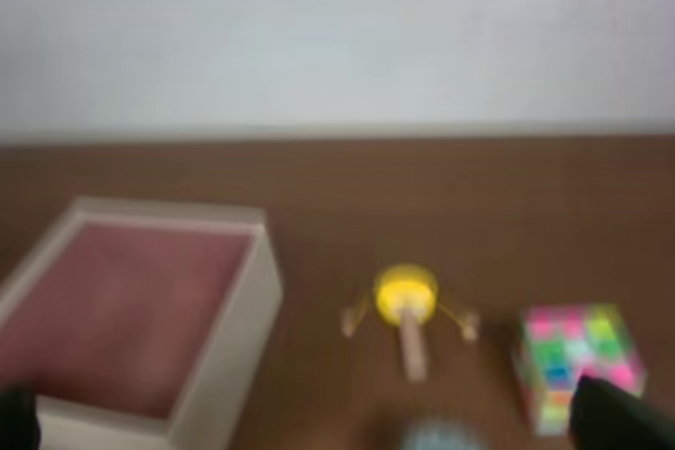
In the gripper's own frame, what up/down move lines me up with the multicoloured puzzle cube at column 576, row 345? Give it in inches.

6.0 inches down

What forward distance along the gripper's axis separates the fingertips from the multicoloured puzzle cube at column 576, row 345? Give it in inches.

8.2 inches

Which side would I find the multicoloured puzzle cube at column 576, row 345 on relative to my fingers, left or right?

right

